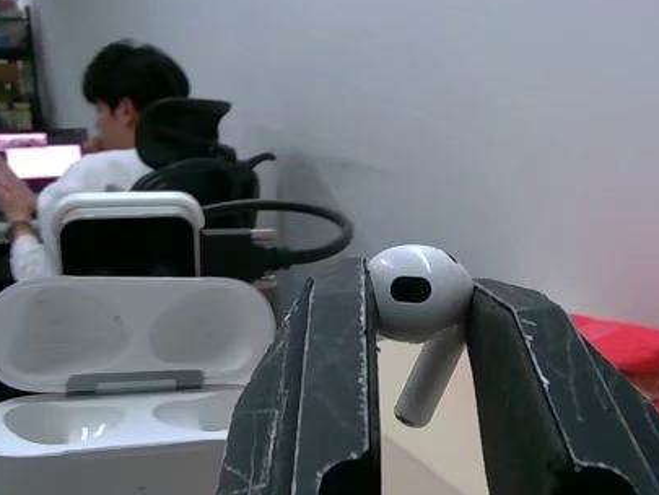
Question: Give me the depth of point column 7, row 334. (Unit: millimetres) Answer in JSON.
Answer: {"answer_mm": 144}

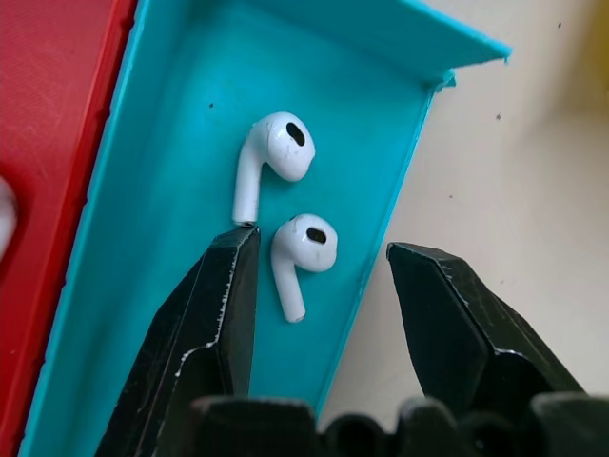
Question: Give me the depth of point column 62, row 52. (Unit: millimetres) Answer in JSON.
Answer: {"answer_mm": 81}

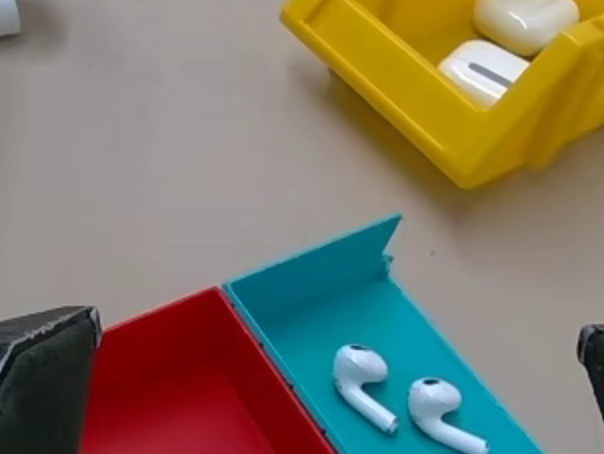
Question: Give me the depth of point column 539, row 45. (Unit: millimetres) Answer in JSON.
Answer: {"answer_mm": 398}

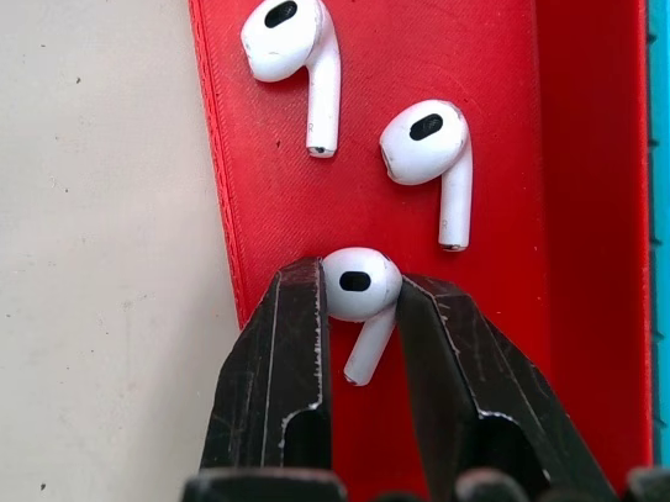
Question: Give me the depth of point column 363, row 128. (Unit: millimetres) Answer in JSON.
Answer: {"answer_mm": 102}

